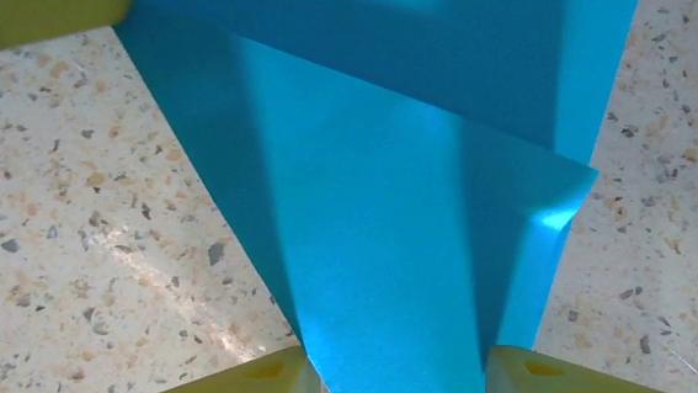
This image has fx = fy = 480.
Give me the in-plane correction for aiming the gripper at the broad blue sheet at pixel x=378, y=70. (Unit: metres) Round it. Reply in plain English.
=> Depth aside, aligning with the broad blue sheet at pixel x=378, y=70 needs a move of 0.01m to the left and 0.05m up.
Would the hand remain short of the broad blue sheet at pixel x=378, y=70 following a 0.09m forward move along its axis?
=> nope
